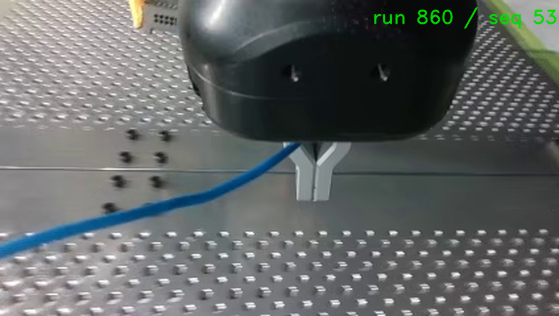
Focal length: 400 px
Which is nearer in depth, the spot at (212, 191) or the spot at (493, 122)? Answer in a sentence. The spot at (212, 191) is in front.
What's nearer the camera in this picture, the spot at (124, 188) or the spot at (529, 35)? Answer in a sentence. The spot at (124, 188) is nearer.
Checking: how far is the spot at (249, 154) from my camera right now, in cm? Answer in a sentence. The camera is 38.2cm from the spot at (249, 154).
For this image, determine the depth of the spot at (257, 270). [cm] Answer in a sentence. It's about 29.6cm away.
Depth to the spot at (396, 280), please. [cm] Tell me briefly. Somewhere near 30.3cm.
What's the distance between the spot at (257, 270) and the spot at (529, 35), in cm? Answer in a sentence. My estimate is 61.0cm.
